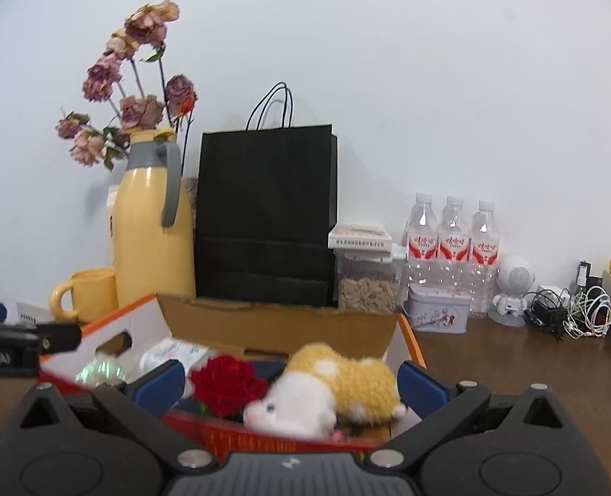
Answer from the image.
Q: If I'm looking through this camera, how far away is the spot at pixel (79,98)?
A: About 743 mm.
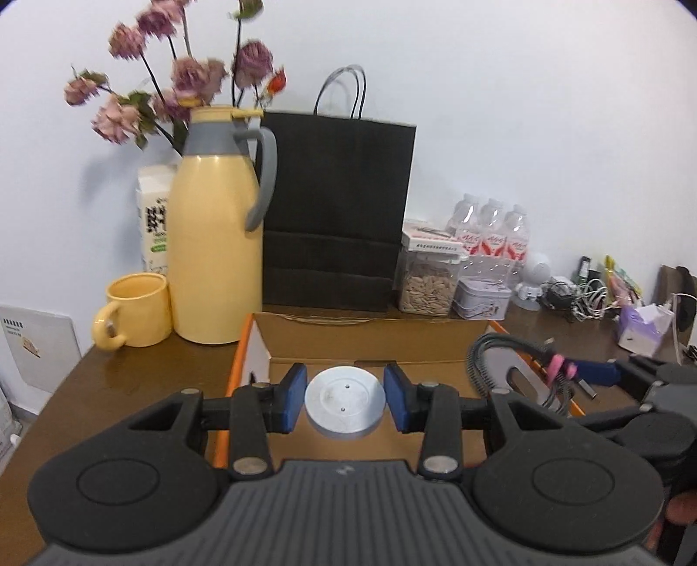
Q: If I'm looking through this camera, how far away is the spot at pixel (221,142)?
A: About 349 mm.
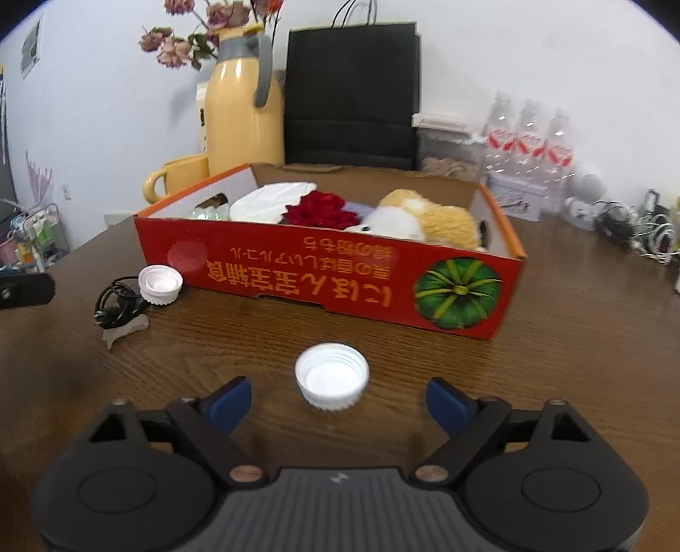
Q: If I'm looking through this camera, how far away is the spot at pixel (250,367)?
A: About 199 mm.
